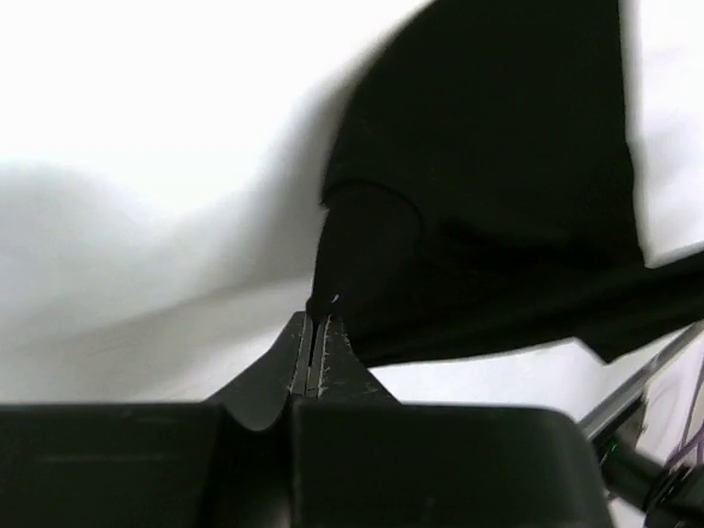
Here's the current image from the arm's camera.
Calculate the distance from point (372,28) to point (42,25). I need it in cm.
13.2
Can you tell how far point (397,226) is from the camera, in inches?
9.3
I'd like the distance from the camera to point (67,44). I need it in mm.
147
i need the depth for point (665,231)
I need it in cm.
49.3
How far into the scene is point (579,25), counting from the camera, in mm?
295
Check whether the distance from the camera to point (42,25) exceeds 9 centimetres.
Yes.
